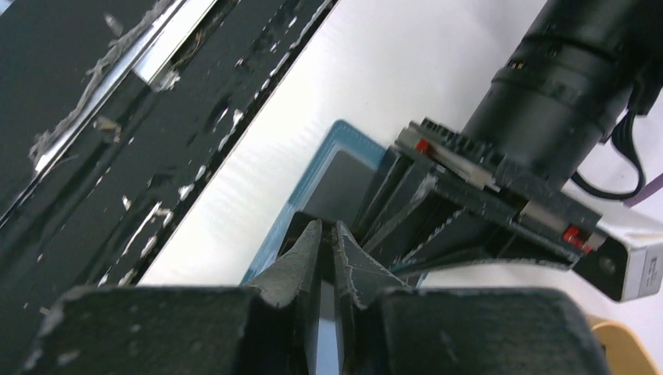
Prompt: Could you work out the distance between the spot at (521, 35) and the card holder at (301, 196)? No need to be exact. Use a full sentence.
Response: In the real scene, the spot at (521, 35) and the card holder at (301, 196) are separated by 8 in, point to point.

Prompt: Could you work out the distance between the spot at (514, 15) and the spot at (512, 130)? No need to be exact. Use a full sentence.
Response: In the real scene, the spot at (514, 15) and the spot at (512, 130) are separated by 6 in, point to point.

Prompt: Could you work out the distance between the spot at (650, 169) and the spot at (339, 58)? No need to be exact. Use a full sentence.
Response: In the real scene, the spot at (650, 169) and the spot at (339, 58) are separated by 11 in, point to point.

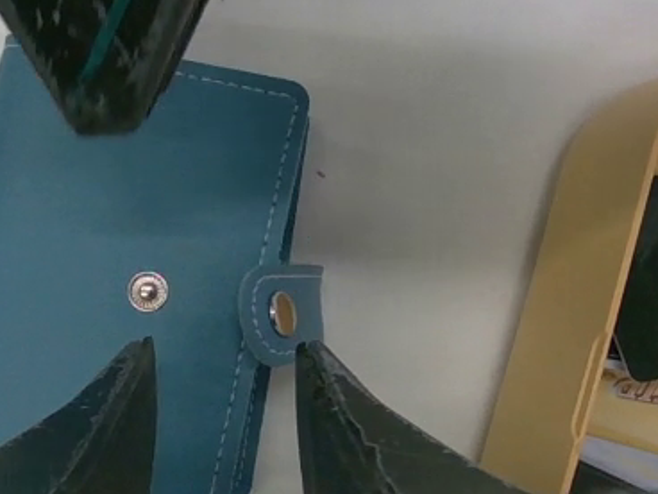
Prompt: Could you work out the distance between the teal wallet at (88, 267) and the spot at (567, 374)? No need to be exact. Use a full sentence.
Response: In the real scene, the teal wallet at (88, 267) and the spot at (567, 374) are separated by 4 in, point to point.

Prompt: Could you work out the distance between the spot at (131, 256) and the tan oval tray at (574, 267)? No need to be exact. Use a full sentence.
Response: In the real scene, the spot at (131, 256) and the tan oval tray at (574, 267) are separated by 4 in, point to point.

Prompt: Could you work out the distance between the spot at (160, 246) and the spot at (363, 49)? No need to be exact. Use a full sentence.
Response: In the real scene, the spot at (160, 246) and the spot at (363, 49) are separated by 3 in, point to point.

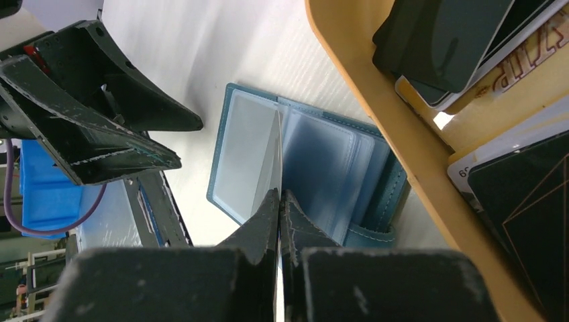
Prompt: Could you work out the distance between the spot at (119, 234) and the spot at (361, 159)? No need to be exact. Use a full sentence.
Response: In the real scene, the spot at (119, 234) and the spot at (361, 159) are separated by 19 in, point to point.

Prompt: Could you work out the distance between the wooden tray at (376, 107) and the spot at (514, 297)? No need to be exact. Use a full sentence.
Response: In the real scene, the wooden tray at (376, 107) and the spot at (514, 297) are separated by 3 in, point to point.

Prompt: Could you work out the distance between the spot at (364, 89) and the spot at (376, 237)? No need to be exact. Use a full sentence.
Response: In the real scene, the spot at (364, 89) and the spot at (376, 237) are separated by 3 in, point to point.

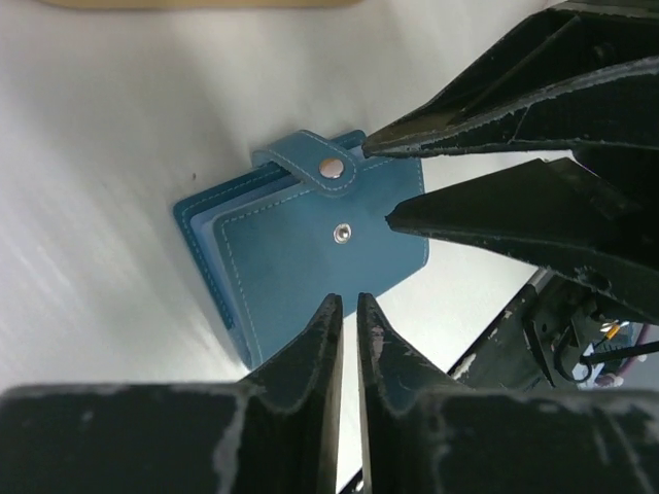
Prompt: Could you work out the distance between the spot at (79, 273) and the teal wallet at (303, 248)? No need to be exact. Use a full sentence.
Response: In the real scene, the spot at (79, 273) and the teal wallet at (303, 248) are separated by 3 in, point to point.

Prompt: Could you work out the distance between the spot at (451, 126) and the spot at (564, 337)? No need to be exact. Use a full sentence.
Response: In the real scene, the spot at (451, 126) and the spot at (564, 337) are separated by 10 in, point to point.

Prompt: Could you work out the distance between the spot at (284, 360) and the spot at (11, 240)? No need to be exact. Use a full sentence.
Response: In the real scene, the spot at (284, 360) and the spot at (11, 240) are separated by 5 in, point to point.

